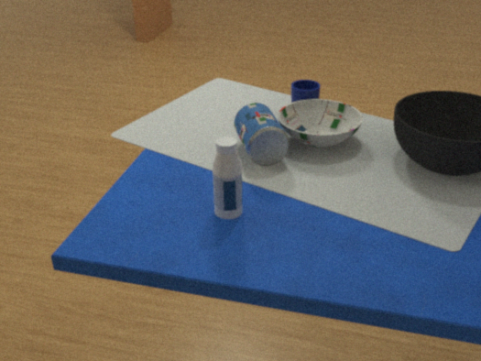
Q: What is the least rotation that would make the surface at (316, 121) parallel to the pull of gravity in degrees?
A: 53
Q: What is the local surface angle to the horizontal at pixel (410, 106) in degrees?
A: 84
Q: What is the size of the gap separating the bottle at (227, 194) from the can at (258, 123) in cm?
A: 10.6
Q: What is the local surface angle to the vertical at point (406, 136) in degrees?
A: 7
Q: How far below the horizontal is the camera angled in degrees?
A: 31
